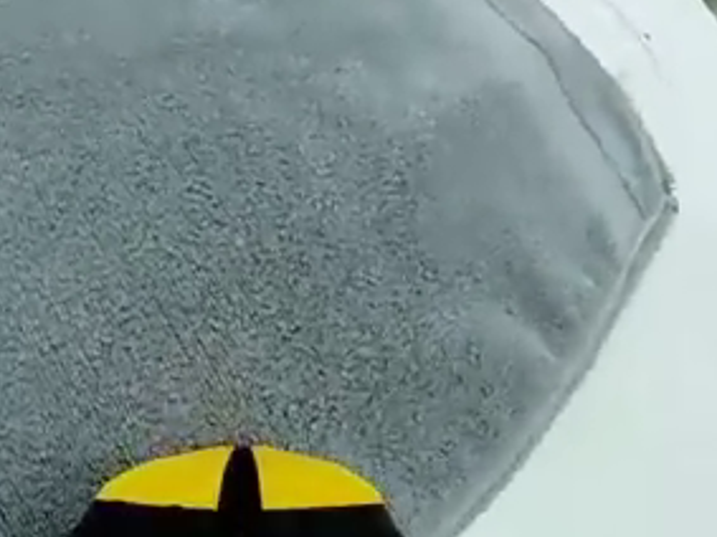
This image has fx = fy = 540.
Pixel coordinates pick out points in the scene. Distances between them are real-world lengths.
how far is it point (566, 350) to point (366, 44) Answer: 14.0 cm
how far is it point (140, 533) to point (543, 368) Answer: 14.9 cm
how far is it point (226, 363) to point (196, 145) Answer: 6.3 cm
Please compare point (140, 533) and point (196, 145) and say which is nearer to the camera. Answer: point (140, 533)
